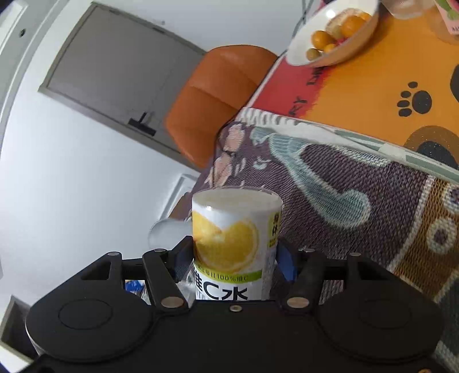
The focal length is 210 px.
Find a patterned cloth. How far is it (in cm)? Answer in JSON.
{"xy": [346, 198], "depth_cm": 14.9}
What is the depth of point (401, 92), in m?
0.141
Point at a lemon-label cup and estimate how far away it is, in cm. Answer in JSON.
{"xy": [236, 223], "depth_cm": 9.9}
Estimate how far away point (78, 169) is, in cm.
134.8
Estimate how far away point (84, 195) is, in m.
1.428
